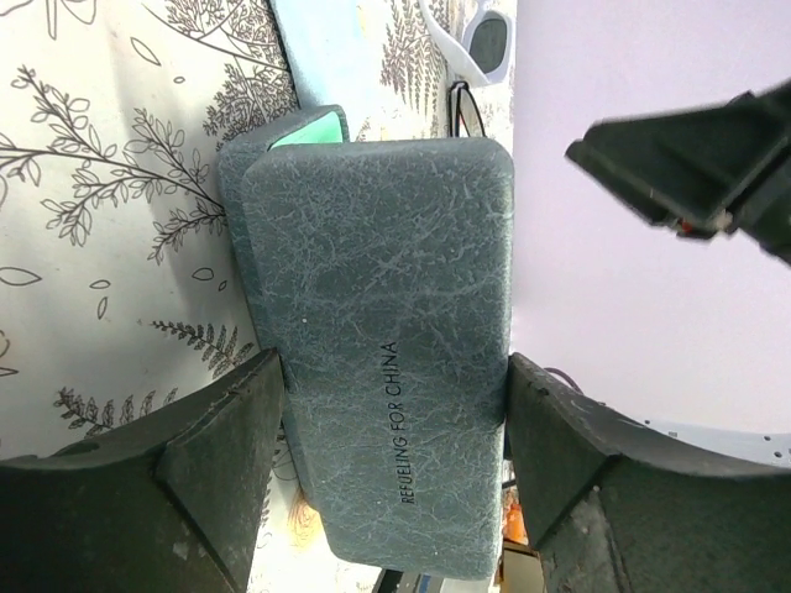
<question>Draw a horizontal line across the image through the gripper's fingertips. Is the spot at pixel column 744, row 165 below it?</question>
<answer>No.</answer>
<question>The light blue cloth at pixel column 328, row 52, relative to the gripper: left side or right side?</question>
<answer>Confirmed: left.</answer>
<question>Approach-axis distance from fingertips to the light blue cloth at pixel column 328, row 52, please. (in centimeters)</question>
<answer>12.1 centimeters or so.</answer>
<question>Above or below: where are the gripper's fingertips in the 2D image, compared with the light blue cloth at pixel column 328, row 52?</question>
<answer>In the 2D image, the gripper's fingertips are below the light blue cloth at pixel column 328, row 52.</answer>
